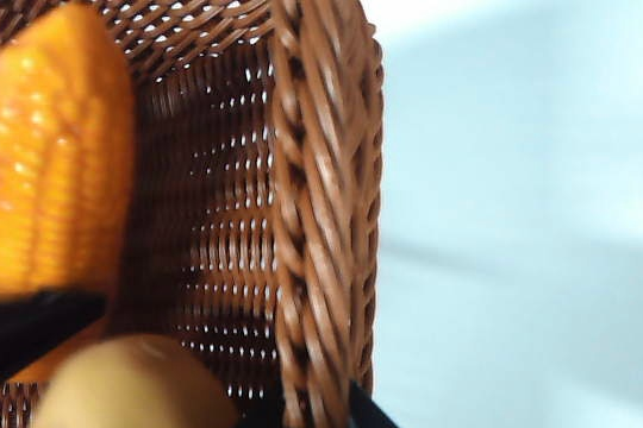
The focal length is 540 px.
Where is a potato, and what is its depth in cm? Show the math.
Position in the image: (120, 416)
Endpoints: (31, 418), (233, 405)
Apparent size = sqrt((233 - 31)^2 + (418 - 405)^2) = 202 px
Actual size ≈ 5.0 cm
Depth = focal length * actual size / apparent size = 540 * 5.0 / 202 = 13.4 cm
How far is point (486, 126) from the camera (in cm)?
29.5
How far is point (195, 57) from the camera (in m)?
0.201
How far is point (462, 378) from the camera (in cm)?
28.0
